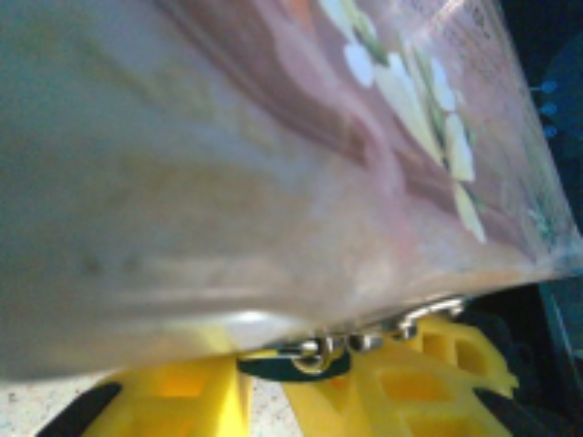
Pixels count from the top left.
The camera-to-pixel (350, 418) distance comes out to 3 inches.
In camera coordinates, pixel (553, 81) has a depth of 22 inches.
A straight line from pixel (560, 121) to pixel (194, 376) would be 27 inches long.
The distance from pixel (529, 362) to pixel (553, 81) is 24 inches.
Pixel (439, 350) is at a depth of 4 inches.
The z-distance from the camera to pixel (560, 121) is 22 inches.
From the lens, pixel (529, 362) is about 5 inches away.
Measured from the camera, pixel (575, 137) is 22 inches away.
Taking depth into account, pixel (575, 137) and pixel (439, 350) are 24 inches apart.
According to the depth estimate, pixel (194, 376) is 3 inches from the camera.
